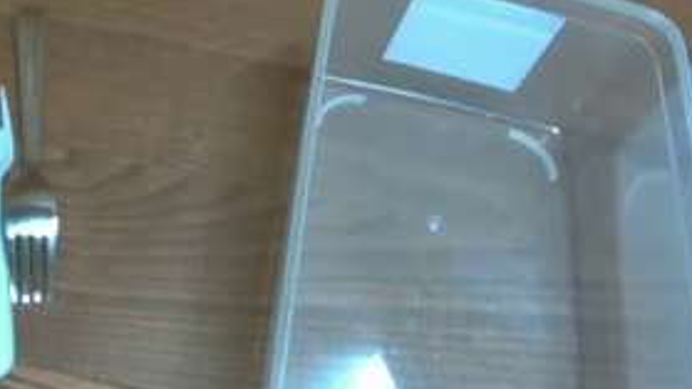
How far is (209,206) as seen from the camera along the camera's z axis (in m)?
0.43

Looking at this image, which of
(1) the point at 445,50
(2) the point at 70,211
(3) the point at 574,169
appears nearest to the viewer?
(2) the point at 70,211

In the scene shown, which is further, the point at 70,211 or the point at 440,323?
the point at 440,323

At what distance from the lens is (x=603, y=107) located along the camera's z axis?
1.614 feet

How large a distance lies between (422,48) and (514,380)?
7.34 inches

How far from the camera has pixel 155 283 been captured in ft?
1.31

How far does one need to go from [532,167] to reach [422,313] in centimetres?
12.5

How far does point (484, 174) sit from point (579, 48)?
0.09m

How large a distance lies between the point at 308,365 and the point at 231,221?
85 mm

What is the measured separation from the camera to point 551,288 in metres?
0.46

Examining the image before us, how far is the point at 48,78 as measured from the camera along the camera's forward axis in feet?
1.44

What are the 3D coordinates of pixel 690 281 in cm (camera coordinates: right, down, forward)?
(15.0, 3.8, 38.7)

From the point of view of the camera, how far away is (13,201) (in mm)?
391

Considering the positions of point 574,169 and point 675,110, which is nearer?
point 675,110

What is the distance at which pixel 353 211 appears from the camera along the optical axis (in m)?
0.45

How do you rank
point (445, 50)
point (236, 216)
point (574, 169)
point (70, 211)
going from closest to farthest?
1. point (70, 211)
2. point (236, 216)
3. point (445, 50)
4. point (574, 169)

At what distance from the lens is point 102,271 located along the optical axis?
1.291ft

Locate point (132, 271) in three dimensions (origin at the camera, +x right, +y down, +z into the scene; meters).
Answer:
(-0.108, 0.039, 0.398)

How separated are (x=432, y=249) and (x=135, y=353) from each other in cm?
17.2

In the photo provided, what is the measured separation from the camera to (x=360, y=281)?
1.416ft

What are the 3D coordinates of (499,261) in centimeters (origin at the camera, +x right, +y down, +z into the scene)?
(8.2, 3.6, 46.3)

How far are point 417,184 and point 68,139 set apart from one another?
0.20m
